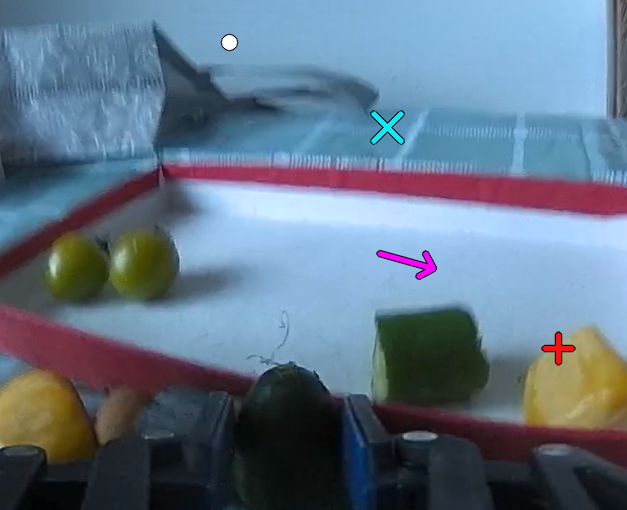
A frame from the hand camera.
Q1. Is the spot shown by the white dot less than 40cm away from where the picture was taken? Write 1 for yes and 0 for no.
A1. 0

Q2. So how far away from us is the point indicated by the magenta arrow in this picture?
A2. 31.0cm

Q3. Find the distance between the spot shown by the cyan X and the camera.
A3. 55.5cm

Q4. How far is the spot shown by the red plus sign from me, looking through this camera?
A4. 20.7cm

